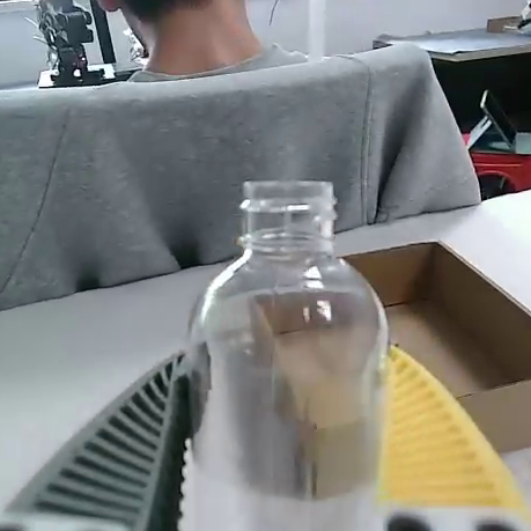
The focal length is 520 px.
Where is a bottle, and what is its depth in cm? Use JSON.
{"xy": [288, 327], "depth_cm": 10.2}
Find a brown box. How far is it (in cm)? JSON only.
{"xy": [455, 312], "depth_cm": 38.9}
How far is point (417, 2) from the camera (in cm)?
213.5
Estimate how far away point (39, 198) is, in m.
0.416
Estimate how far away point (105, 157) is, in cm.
40.8
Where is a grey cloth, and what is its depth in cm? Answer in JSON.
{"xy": [59, 192], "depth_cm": 41.6}
